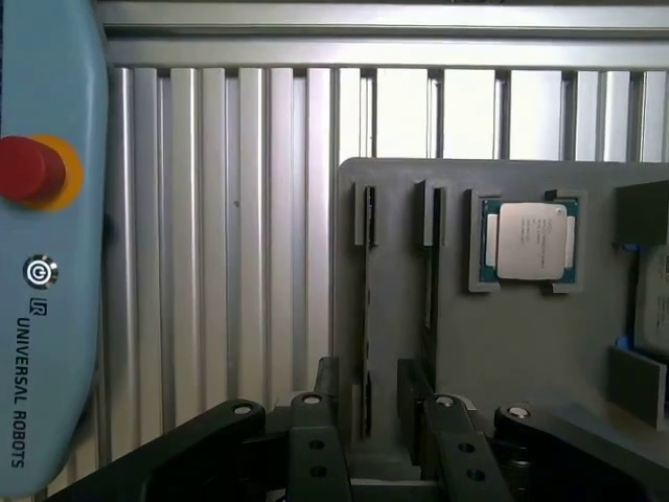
Q: To push the processor chip at (533, 232) away from the red stop button at (31, 166), should I put my hand on the right or left side of the processor chip at (533, 232), as seen from the camera? Answer in JSON.
A: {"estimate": "left"}
Q: Suppose a light puff of air blows the red stop button at (31, 166) slightly toward the camera's right. Do the red stop button at (31, 166) and the processor chip at (533, 232) end up closer together or further apart? Answer in JSON.
A: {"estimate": "closer together"}
